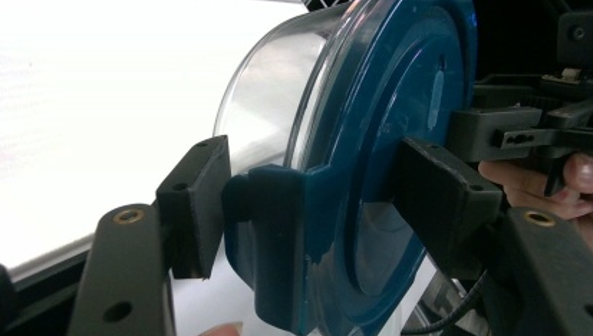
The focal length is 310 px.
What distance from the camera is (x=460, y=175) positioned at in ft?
0.262

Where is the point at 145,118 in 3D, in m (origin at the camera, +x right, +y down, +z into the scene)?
(-0.125, -0.041, 0.258)

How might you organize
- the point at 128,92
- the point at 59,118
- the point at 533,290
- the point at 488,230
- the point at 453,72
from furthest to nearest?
the point at 128,92, the point at 59,118, the point at 453,72, the point at 488,230, the point at 533,290

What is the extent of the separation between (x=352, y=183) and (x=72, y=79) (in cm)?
20.9

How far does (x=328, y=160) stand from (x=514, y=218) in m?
0.046

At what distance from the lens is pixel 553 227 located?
6.8cm

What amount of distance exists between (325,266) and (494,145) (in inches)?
4.29

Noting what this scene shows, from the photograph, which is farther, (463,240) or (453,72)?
(453,72)

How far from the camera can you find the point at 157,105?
0.862ft

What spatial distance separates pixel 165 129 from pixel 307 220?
23.1 cm

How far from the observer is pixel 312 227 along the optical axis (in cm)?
8.5

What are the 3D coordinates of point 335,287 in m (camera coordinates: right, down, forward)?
(0.013, 0.039, 0.102)

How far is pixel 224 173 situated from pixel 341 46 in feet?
0.173

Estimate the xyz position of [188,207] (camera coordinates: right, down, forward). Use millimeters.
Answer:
(-26, 10, 75)

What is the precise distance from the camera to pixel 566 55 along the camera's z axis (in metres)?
0.194

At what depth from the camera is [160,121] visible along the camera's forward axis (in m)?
0.269

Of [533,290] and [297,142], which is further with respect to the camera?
[297,142]

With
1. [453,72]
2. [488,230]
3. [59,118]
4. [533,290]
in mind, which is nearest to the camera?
[533,290]

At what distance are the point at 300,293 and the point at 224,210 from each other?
34 millimetres

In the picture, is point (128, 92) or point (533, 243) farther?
point (128, 92)

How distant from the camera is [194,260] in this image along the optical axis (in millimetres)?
80

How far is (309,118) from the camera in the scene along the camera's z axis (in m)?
0.089

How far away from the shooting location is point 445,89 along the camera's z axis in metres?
0.141
